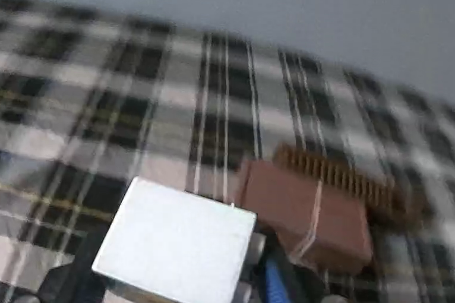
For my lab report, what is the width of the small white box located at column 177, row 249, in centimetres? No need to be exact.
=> 4
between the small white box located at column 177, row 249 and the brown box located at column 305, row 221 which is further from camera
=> brown box
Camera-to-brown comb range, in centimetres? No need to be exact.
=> 19
